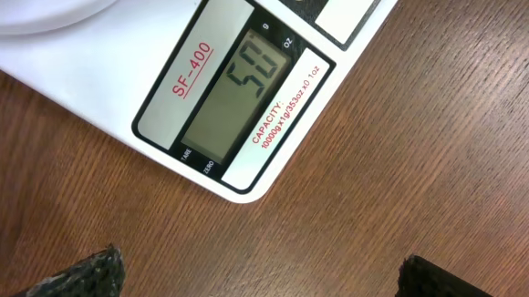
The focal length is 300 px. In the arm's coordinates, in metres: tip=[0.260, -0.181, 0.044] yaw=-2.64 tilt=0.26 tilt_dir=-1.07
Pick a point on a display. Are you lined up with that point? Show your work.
Display: pixel (257, 65)
Where the gripper would land: (265, 210)
Error right in the picture ≈ -0.003 m
Error up in the picture ≈ 0.067 m
Picture right, in the arm's axes = (cos(yaw), sin(yaw)) = (cos(-2.64), sin(-2.64)) = (-0.877, -0.481)
Picture up, in the arm's axes = (-sin(yaw), cos(yaw)) = (0.481, -0.877)
Move = error right · picture right + error up · picture up = -0.003 · (-0.877, -0.481) + 0.067 · (0.481, -0.877) = (0.035, -0.057) m
Target = tip + move = (0.260, -0.181) + (0.035, -0.057) = (0.295, -0.238) m
Length of the move = √(0.035² + (-0.057)²) = 0.067 m
Lined up (within 0.02 m)? 0.067 ≥ 0.02, so no
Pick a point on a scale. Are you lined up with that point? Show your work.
Scale: pixel (204, 78)
Where the gripper would land: (265, 210)
Error right in the picture ≈ -0.024 m
Error up in the picture ≈ 0.061 m
Picture right, in the arm's axes = (cos(yaw), sin(yaw)) = (cos(-2.64), sin(-2.64)) = (-0.877, -0.481)
Picture up, in the arm's axes = (-sin(yaw), cos(yaw)) = (0.481, -0.877)
Move = error right · picture right + error up · picture up = -0.024 · (-0.877, -0.481) + 0.061 · (0.481, -0.877) = (0.050, -0.042) m
Target = tip + move = (0.260, -0.181) + (0.050, -0.042) = (0.310, -0.223) m
Length of the move = √(0.050² + (-0.042)²) = 0.065 m
Lined up (within 0.02 m)? 0.065 ≥ 0.02, so no
